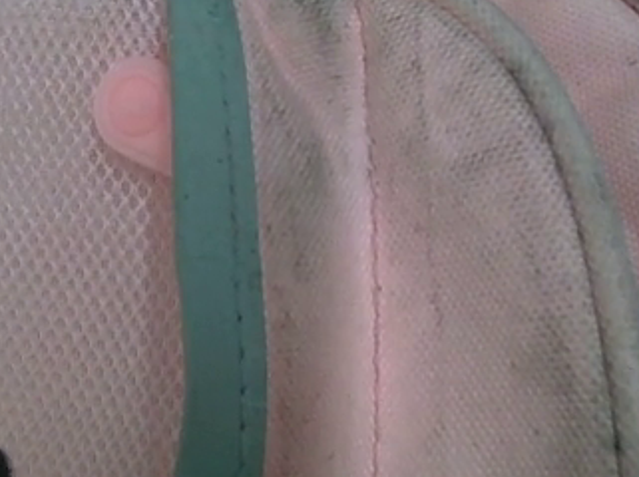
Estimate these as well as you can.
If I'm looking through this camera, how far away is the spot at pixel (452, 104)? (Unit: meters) 0.093m
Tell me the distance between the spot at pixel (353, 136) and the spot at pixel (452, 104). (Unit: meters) 0.012m
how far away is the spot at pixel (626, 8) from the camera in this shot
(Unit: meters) 0.099m
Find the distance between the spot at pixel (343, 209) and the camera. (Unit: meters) 0.092m
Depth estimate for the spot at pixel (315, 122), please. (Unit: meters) 0.093m
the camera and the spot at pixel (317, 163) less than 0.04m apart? No
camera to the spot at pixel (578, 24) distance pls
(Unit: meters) 0.099m
